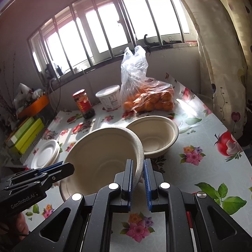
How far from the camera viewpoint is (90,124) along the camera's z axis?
50.8 centimetres

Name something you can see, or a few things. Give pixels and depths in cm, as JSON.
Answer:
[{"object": "curtain", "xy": [228, 64], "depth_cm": 27.1}]

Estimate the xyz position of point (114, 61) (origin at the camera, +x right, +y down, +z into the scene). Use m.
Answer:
(-0.074, -0.377, 0.618)

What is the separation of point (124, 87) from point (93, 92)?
0.36 meters

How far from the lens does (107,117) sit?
0.51 meters

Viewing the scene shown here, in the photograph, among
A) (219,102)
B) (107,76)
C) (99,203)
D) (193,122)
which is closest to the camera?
(99,203)

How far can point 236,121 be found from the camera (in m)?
0.32

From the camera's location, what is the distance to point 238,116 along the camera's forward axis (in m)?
0.31

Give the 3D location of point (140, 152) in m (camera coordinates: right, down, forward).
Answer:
(0.016, 0.030, 0.129)

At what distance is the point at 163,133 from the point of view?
286 millimetres

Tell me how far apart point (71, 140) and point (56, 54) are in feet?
2.24

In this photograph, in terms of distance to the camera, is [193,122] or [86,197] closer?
[86,197]

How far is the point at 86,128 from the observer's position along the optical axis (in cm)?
49.4

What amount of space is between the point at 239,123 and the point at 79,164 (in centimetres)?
54.9

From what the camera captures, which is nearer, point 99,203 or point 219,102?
point 99,203

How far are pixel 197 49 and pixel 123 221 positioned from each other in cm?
81.4

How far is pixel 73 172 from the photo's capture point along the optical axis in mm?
152

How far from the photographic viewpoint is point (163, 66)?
1.933 feet
